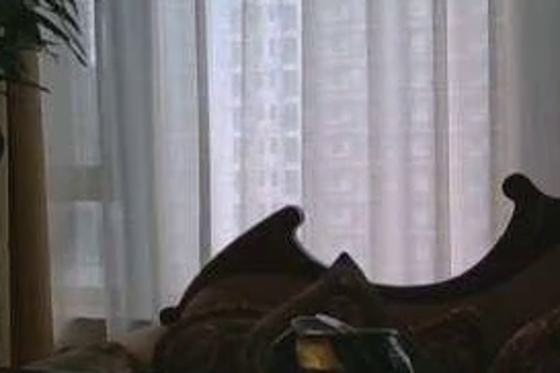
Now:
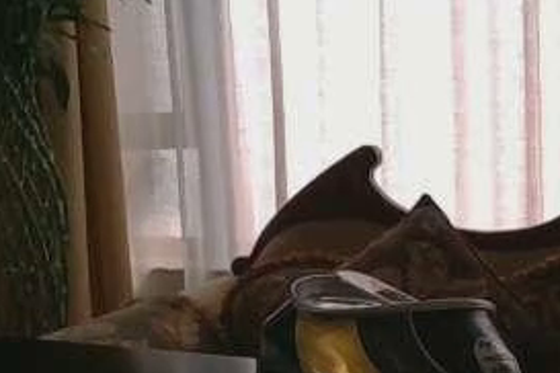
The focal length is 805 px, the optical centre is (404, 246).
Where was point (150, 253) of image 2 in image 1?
[72, 302]
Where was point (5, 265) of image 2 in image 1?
out of view
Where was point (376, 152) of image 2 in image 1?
[298, 212]
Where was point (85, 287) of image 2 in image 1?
[6, 335]
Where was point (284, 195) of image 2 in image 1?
[208, 249]
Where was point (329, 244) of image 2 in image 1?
[255, 297]
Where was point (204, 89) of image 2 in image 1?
[131, 147]
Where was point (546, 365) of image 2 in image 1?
out of view
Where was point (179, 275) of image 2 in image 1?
[101, 324]
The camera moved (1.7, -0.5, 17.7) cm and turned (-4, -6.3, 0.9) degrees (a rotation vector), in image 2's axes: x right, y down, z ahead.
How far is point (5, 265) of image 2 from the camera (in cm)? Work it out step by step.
Match in image 1: out of view, so can't triangulate
Depth: about 205.8 cm
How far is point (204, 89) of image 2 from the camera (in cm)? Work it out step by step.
Match in image 1: (131, 147)
Lens distortion: small
With the camera's turn undone = (131, 147) rotated by (4, 6.3, -0.9) degrees = (222, 97)
Disparity in x = 222 - 204 = 18 px
Pixels from centre = 222 - 404 = -182 px
Depth = (focal length * move right - pixels from centre * move ahead) / disparity = (805 * 1.7 - (-182) * 17.7) / 18 = (1368.5 - (-3221.4)) / 18 = 4589.9 / 18 = 255.0 cm
